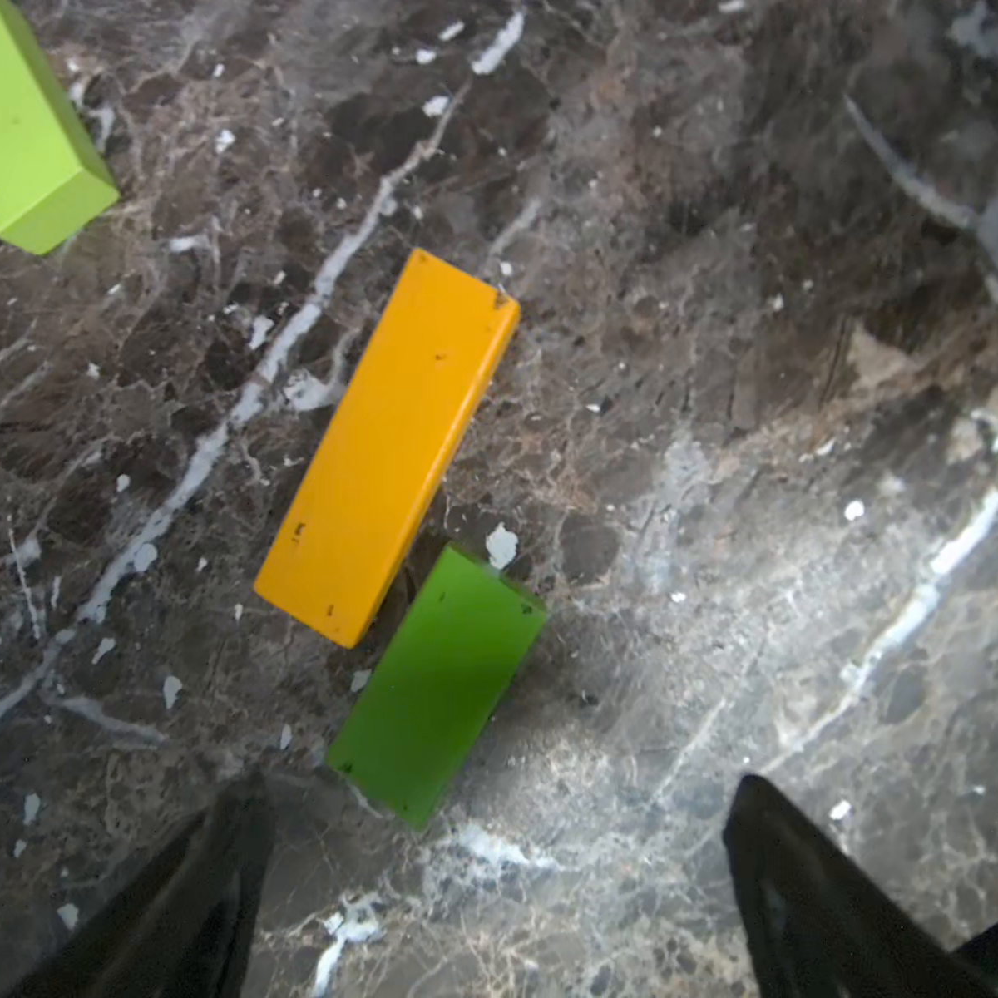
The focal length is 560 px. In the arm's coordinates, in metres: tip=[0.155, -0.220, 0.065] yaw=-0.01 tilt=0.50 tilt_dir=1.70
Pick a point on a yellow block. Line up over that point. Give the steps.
Yellow block: pixel (448, 320)
Where the gripper would land: (500, 711)
Offset right in the image ≈ -0.013 m
Offset up in the image ≈ 0.088 m
Image right, in the arm's axes = (cos(yaw), sin(yaw)) = (cos(-0.01), sin(-0.01)) = (1.000, -0.010)
Image up, in the arm's axes = (-sin(yaw), cos(yaw)) = (0.010, 1.000)
Move = offset right * image right + offset up * image up = -0.013 * (1.000, -0.010) + 0.088 * (0.010, 1.000) = (-0.012, 0.088) m
Goal = tip + move = (0.155, -0.220) + (-0.012, 0.088) = (0.143, -0.132) m
Length of the move = sqrt((-0.012)^2 + 0.088^2) = 0.089 m
Already lined up (within 0.02 m)? 0.089 >= 0.02, so no
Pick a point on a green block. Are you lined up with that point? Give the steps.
Green block: pixel (471, 625)
Where the gripper would land: (500, 711)
Offset right in the image ≈ -0.007 m
Offset up in the image ≈ 0.019 m
Image right, in the arm's axes = (cos(yaw), sin(yaw)) = (cos(-0.01), sin(-0.01)) = (1.000, -0.010)
Image up, in the arm's axes = (-sin(yaw), cos(yaw)) = (0.010, 1.000)
Move = offset right * image right + offset up * image up = -0.007 * (1.000, -0.010) + 0.019 * (0.010, 1.000) = (-0.007, 0.019) m
Goal = tip + move = (0.155, -0.220) + (-0.007, 0.019) = (0.148, -0.201) m
Length of the move = sqrt((-0.007)^2 + 0.019^2) = 0.02025 m
Lined up (within 0.02 m)? 0.02025 >= 0.02, so no
